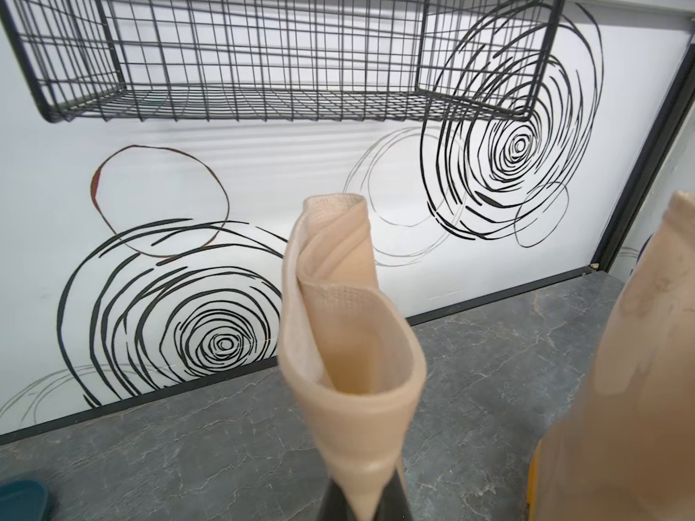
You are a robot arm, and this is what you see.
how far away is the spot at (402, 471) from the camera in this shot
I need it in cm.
About 31.5 centimeters.
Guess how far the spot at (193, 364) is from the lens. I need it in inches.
About 17.2 inches.
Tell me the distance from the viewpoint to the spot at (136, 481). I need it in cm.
About 31.8 centimeters from the camera.
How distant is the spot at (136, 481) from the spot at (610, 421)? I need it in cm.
Just about 41.0 centimeters.
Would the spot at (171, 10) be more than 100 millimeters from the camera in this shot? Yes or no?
yes
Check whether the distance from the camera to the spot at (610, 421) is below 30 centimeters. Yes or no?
yes
